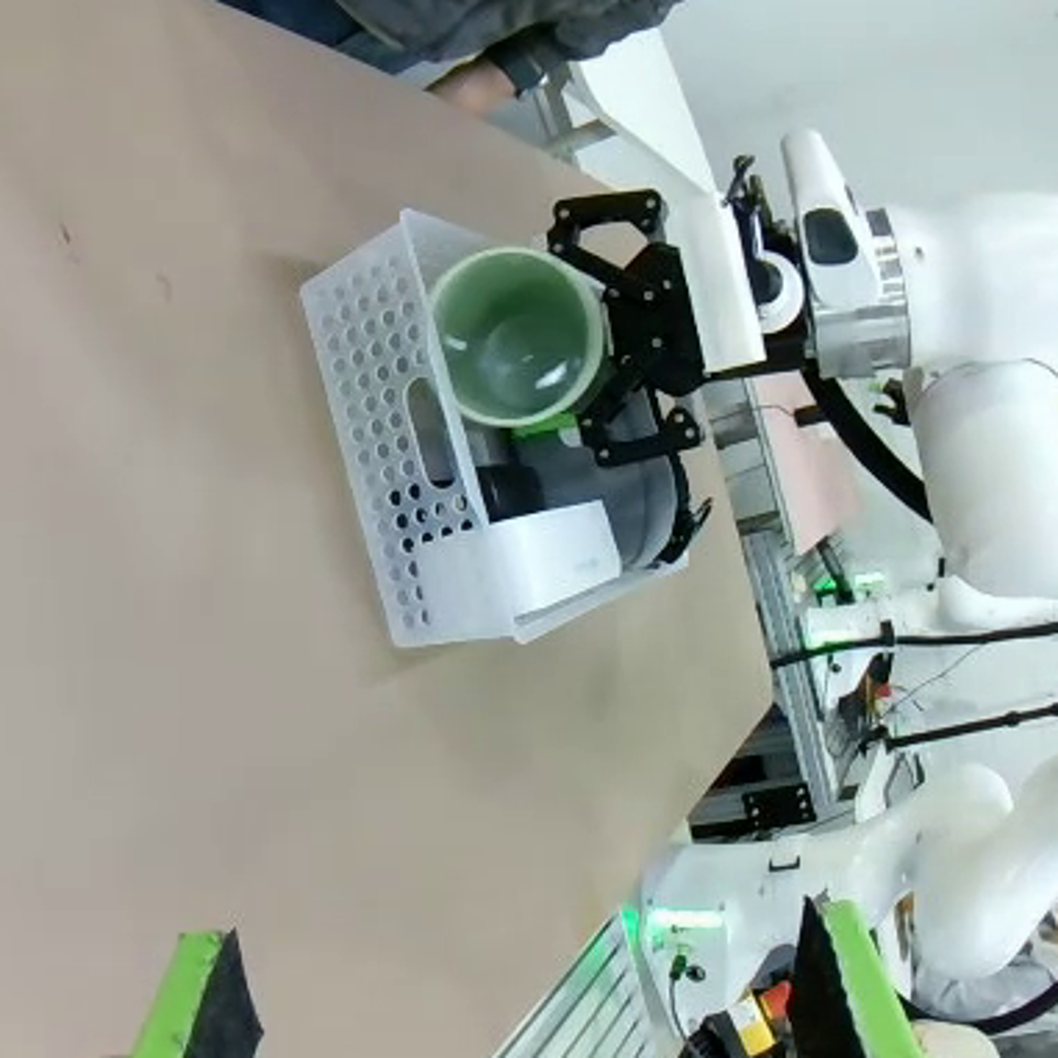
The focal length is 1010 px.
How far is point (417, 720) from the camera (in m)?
0.508
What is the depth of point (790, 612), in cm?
190.1
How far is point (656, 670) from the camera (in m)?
0.798
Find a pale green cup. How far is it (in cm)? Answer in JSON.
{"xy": [520, 323], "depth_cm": 50.4}
